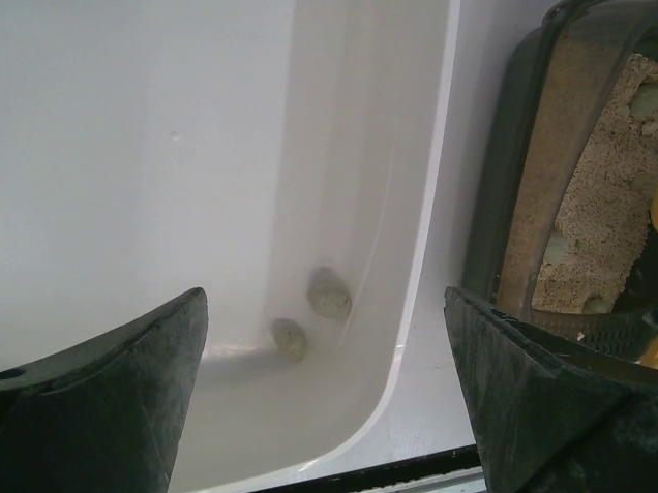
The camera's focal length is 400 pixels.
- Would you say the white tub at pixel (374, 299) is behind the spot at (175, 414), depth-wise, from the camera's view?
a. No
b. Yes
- b
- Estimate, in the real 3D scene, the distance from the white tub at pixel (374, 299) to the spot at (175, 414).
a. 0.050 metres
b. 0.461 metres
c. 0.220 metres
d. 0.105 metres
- c
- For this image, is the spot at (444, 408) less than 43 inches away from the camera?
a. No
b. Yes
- b
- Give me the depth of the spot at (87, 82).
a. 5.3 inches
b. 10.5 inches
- b
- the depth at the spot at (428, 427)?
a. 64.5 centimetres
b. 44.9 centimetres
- b
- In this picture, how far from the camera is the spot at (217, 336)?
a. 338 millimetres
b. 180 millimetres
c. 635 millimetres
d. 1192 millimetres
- a
